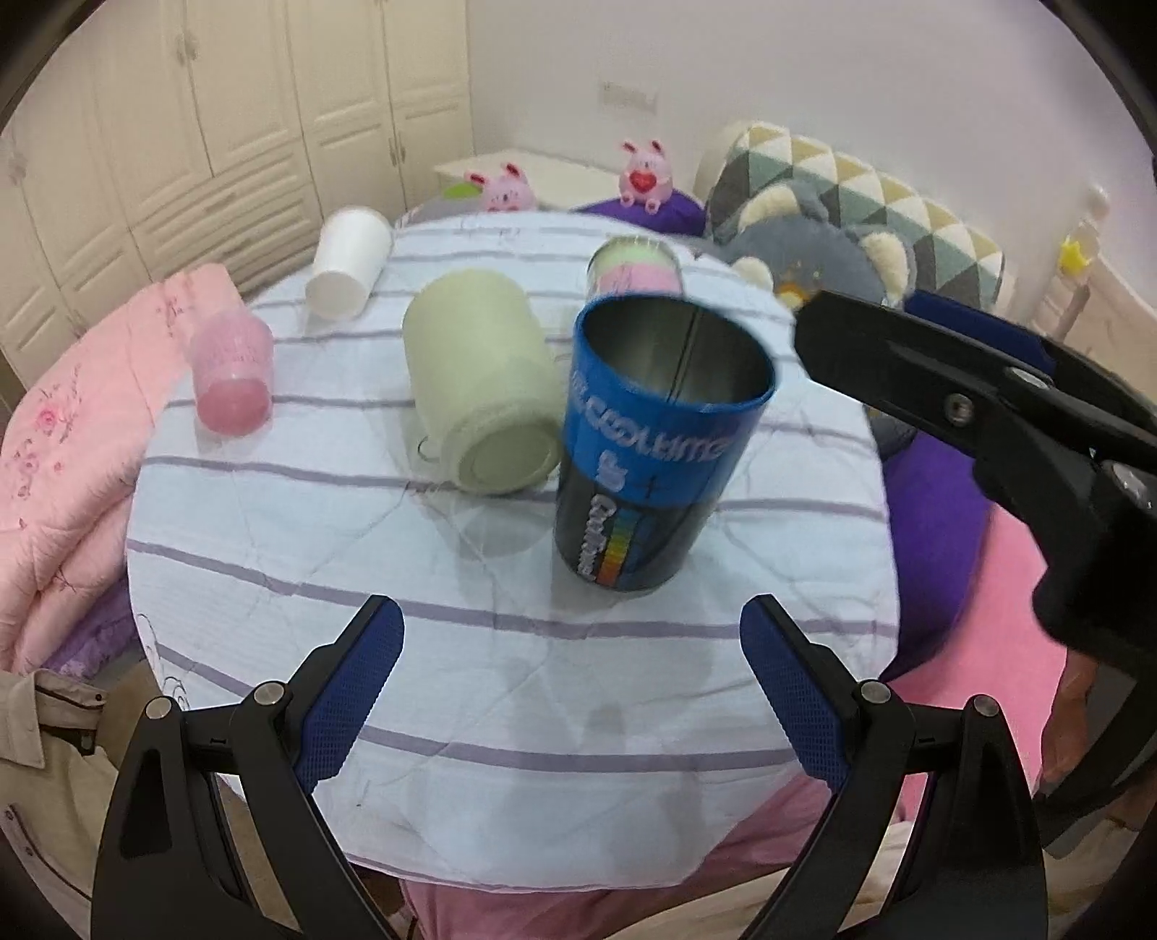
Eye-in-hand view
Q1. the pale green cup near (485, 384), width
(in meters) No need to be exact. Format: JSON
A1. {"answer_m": 0.07}

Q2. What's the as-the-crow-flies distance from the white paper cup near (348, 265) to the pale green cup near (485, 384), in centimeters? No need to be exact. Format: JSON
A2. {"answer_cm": 21}

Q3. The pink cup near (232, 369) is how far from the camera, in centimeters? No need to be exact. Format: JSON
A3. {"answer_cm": 21}

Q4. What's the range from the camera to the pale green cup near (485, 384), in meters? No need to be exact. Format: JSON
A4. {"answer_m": 0.18}

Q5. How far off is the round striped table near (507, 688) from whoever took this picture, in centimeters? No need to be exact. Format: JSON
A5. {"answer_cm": 16}

